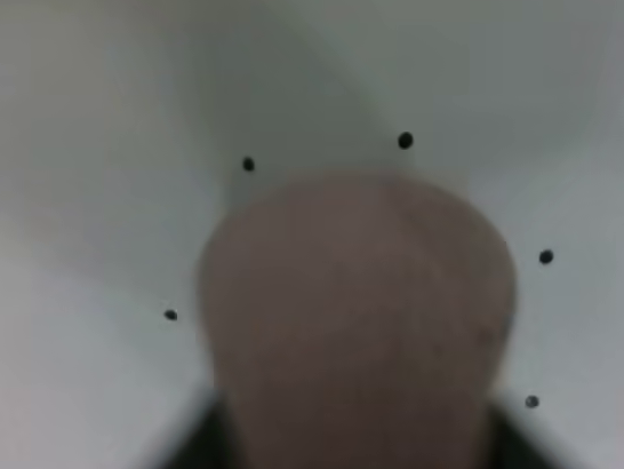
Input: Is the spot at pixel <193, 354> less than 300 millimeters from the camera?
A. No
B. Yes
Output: B
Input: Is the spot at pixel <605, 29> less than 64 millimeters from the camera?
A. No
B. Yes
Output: A
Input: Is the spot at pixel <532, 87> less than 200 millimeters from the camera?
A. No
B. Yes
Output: B
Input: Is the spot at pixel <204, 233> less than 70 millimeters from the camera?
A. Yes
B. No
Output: B
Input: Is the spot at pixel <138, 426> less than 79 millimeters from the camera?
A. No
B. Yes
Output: A
